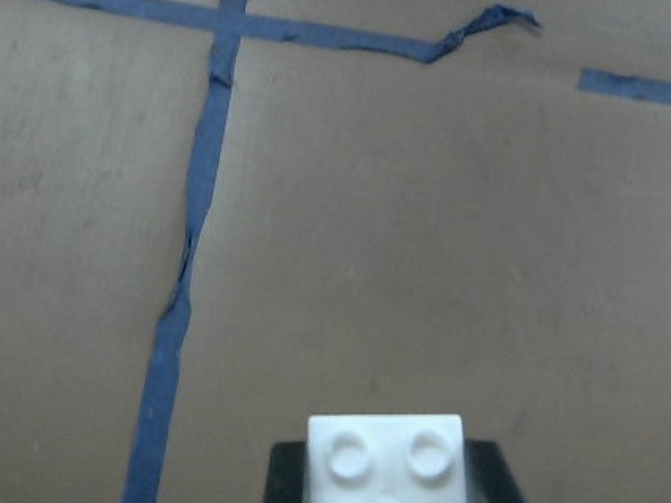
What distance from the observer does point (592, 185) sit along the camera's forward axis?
266 mm

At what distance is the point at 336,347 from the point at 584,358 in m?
0.083

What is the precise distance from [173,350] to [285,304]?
0.126ft

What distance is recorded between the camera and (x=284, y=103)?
26.2 centimetres

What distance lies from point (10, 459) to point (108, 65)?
13.5 centimetres

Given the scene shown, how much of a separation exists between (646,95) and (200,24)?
0.567 feet

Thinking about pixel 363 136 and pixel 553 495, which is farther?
pixel 363 136

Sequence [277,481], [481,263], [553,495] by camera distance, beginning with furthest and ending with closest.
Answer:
[481,263]
[553,495]
[277,481]

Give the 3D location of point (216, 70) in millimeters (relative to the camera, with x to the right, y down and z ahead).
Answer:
(-43, -66, 263)

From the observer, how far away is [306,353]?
0.236m

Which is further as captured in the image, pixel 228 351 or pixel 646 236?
pixel 646 236

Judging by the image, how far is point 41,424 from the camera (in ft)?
0.724

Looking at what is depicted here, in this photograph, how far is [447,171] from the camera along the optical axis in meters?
0.261

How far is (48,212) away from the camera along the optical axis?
9.47 inches

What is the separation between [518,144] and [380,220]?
61mm

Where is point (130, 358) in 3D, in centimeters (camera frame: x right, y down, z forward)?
(-6.4, 3.3, 23.0)

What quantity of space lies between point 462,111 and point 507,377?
0.098 m

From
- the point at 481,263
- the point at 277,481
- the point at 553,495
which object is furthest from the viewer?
the point at 481,263

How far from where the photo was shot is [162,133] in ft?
0.832

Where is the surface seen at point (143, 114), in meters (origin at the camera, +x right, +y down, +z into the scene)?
(-0.067, -0.048, 0.255)

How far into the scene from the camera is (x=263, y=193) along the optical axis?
251 mm

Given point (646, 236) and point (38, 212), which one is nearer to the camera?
point (38, 212)

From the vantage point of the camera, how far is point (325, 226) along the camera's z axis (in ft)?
0.820
